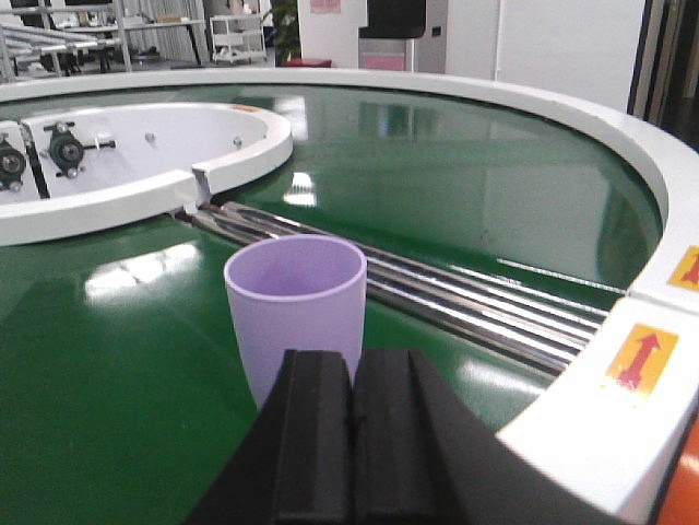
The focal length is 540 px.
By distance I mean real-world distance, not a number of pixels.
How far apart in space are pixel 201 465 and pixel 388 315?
0.185 metres

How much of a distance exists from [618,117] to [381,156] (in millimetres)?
369

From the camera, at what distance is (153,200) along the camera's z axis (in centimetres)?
61.8

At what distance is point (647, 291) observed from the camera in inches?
14.30

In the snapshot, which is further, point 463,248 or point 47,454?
point 463,248

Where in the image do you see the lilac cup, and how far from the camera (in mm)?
[296, 312], 259 mm

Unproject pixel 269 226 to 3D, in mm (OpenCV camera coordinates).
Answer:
(-87, -19, 598)

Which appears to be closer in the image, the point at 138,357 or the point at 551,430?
the point at 551,430

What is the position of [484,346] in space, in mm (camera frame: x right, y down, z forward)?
(98, 74, 388)

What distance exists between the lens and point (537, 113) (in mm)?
1032

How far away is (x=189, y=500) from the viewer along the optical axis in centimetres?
27.8

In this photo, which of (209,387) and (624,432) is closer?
(624,432)

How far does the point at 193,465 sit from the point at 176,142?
88.4 centimetres

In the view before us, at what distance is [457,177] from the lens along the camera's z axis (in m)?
0.724

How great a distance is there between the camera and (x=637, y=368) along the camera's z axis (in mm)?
293

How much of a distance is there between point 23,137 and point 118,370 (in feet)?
2.561

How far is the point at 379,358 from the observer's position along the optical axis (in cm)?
11.2

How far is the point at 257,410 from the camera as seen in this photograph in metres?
0.334
